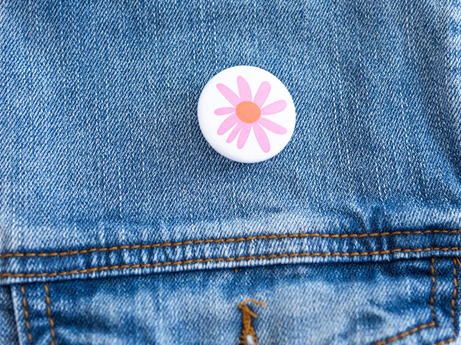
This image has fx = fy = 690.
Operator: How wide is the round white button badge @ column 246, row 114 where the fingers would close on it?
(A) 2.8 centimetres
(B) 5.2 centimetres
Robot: A
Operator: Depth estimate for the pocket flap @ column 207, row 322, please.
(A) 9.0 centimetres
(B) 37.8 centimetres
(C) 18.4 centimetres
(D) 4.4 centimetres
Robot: C
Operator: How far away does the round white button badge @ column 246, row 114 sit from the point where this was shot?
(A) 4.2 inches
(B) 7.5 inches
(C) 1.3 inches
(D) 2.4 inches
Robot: B
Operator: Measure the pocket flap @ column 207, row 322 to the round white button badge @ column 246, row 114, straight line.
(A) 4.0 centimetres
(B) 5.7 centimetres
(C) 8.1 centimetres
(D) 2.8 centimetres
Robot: B
